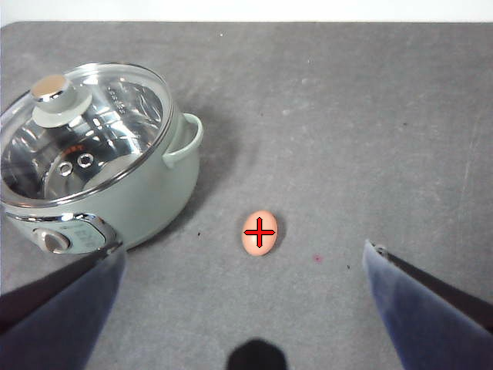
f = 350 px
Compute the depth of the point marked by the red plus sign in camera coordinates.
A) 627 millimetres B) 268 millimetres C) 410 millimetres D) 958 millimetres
C) 410 millimetres
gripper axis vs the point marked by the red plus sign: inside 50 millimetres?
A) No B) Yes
A) No
